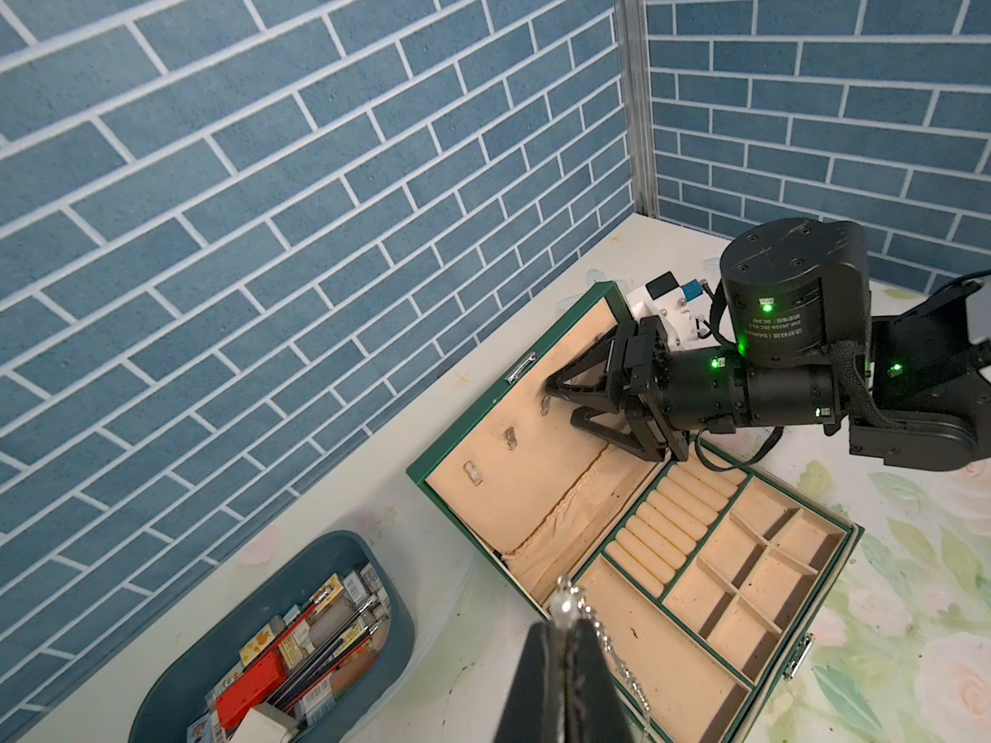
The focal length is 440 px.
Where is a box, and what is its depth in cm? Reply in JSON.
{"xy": [705, 557], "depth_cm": 38.2}
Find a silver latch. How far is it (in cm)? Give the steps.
Location: (806, 642)
Opposite edges: (785, 677), (811, 634)
Size in pixels = sqrt((811 - 785)^2 + (677 - 634)^2) = 50 px
True size: about 4.2 cm
Distance = focal length * true size / size in pixels = 440 * 4.2 / 50 = 37.0 cm
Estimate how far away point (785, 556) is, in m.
0.370
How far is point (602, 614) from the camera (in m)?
0.380
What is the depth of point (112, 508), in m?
0.464
